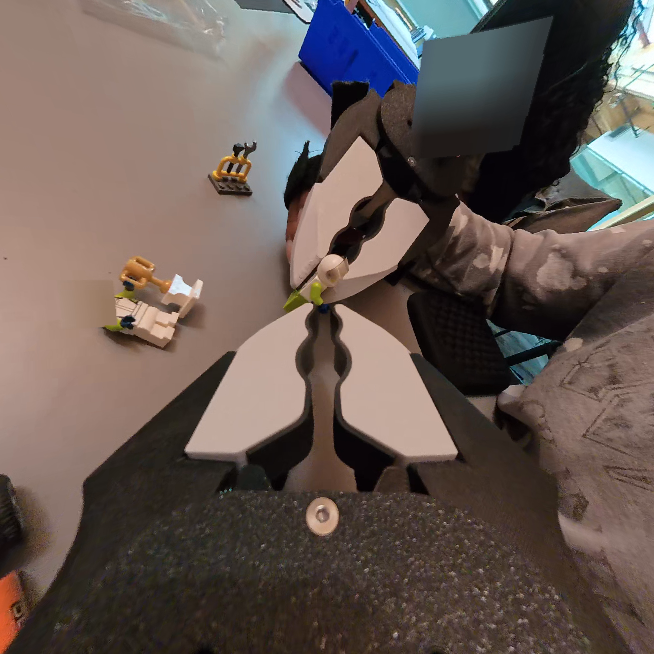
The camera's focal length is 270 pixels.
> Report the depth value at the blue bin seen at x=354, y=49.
about 48.7 centimetres
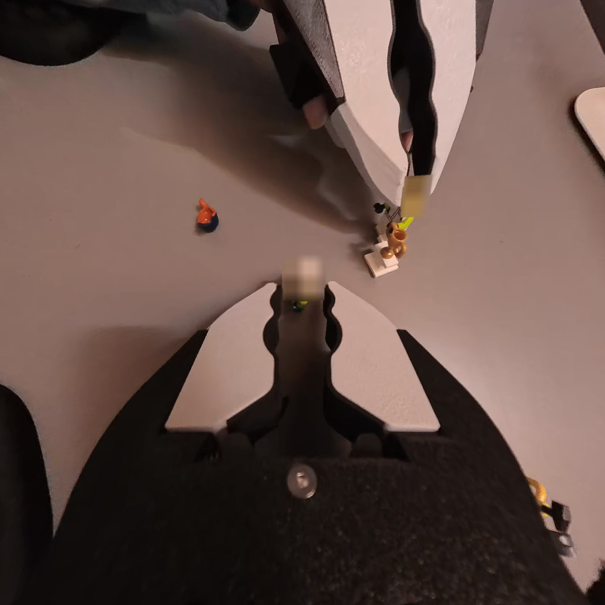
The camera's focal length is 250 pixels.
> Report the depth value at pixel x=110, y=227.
about 16.2 centimetres
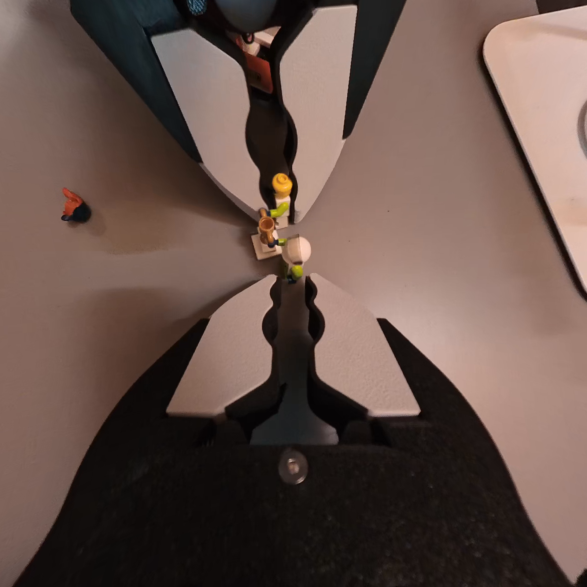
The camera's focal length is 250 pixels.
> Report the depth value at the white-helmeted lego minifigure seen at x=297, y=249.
about 12.2 centimetres
